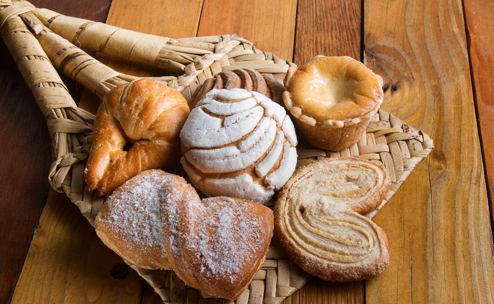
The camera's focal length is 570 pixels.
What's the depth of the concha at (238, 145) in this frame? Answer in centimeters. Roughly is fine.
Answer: about 43 centimeters
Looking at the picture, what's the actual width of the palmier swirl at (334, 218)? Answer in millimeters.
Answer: about 92 millimeters
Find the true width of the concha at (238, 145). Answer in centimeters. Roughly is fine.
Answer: about 9 centimeters
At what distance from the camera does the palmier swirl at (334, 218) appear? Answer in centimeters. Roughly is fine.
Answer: about 43 centimeters
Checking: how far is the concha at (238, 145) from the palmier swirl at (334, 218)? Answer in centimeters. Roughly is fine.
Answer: about 9 centimeters
